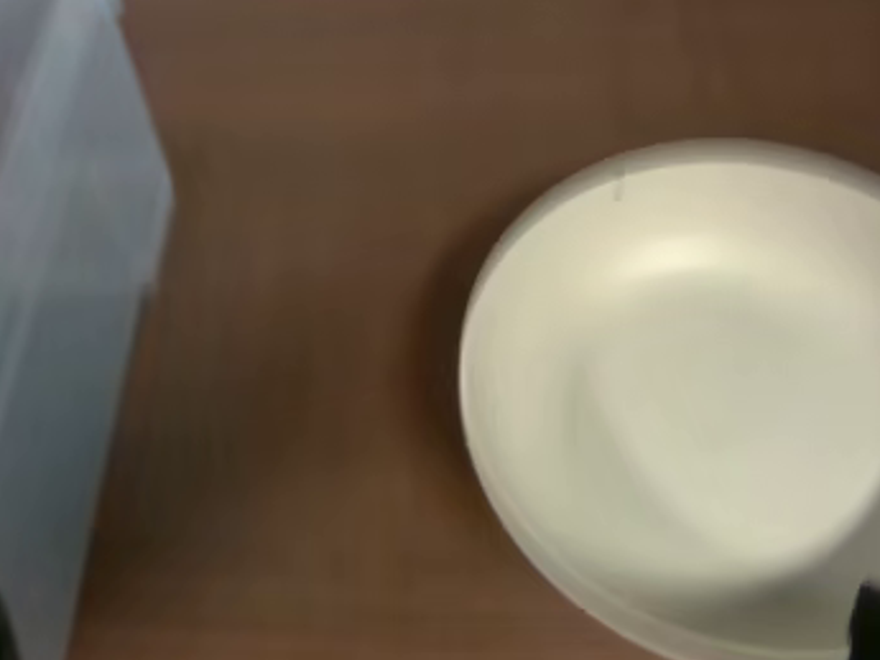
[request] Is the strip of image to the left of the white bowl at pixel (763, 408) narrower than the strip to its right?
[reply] No.
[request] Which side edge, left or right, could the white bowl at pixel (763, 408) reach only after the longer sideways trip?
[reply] Left.
